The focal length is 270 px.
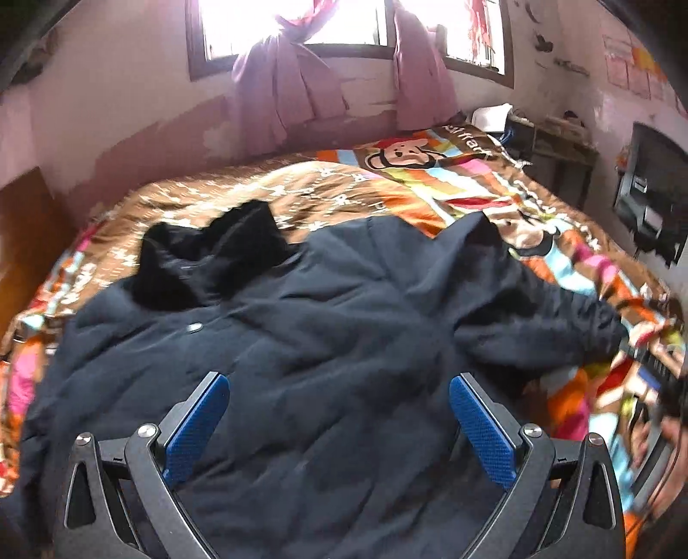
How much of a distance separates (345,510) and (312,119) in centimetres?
121.4

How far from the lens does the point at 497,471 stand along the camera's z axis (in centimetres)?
6.1

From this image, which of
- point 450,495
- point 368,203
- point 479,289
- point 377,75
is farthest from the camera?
point 377,75

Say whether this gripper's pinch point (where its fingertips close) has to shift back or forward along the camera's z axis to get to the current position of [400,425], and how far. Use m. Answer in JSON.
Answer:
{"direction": "forward", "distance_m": 0.046}

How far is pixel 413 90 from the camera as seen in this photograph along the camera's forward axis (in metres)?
0.928

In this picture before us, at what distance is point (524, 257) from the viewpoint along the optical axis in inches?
17.43

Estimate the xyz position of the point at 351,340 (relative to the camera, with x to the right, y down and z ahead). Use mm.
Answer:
(10, 34, 221)

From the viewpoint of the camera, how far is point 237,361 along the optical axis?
0.241 m

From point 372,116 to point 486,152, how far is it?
0.547 metres

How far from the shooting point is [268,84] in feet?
2.486

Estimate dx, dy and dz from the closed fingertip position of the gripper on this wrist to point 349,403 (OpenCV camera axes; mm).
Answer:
(8, 43, 60)

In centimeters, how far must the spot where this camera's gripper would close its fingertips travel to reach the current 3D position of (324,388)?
7.9

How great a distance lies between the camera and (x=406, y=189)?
454 mm

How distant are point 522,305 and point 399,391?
0.564ft

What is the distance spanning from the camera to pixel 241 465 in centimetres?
17.5

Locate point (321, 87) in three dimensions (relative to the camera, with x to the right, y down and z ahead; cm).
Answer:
(-7.2, -88.9, 85.4)

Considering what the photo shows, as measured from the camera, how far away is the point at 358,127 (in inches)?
40.80

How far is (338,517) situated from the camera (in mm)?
146

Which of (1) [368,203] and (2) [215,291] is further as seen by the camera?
(1) [368,203]

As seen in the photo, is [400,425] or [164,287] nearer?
[400,425]

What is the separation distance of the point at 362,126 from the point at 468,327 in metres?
1.173

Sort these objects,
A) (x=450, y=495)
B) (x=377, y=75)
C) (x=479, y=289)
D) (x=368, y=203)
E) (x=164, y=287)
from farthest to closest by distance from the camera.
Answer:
1. (x=377, y=75)
2. (x=368, y=203)
3. (x=164, y=287)
4. (x=479, y=289)
5. (x=450, y=495)

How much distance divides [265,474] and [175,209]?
0.743m

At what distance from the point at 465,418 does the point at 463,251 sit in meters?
0.205

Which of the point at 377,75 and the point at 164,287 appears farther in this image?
the point at 377,75

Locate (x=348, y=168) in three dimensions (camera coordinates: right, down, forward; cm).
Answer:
(2.1, -27.6, 51.1)

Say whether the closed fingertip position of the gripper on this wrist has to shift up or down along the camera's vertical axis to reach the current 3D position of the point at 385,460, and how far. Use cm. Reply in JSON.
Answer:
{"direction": "down", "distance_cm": 8.0}
